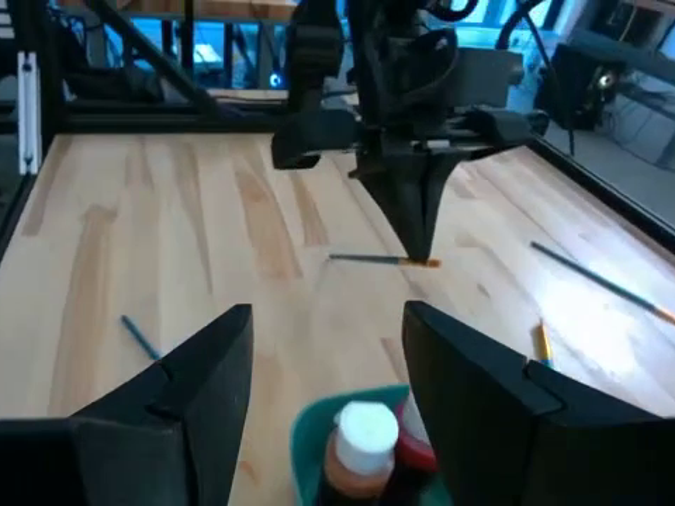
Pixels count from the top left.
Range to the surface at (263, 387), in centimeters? 33.3cm.
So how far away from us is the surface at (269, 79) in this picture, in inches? 68.4in.
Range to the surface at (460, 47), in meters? 0.257m.
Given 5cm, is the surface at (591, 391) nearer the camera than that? No.
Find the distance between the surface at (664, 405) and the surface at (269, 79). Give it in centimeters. 165.0cm.
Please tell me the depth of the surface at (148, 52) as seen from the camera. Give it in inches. 22.2in.
